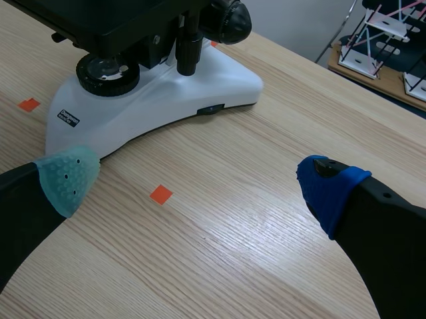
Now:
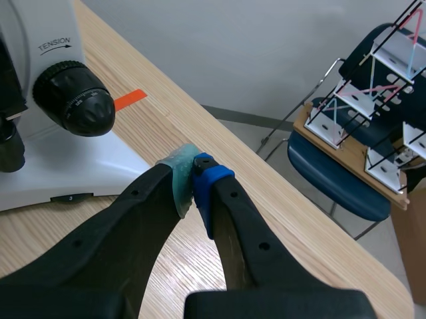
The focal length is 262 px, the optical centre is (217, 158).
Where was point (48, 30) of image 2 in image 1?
out of view
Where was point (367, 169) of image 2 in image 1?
[408, 91]
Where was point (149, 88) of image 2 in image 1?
hidden
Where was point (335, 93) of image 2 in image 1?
[366, 22]
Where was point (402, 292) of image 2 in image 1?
out of view
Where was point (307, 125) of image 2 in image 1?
[341, 62]
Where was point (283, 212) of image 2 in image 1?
[366, 107]
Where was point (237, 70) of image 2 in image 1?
[258, 28]
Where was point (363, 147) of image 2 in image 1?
[398, 74]
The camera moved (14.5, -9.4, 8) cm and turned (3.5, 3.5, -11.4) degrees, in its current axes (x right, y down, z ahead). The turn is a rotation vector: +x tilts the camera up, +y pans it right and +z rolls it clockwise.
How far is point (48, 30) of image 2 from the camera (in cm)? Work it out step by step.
Match in image 1: out of view, so can't triangulate
Depth by eye: about 19.8 cm
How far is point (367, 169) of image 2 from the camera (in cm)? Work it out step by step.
Match in image 1: (408, 91)
Lens distortion: too large to triangulate
Depth by eye: about 96.9 cm
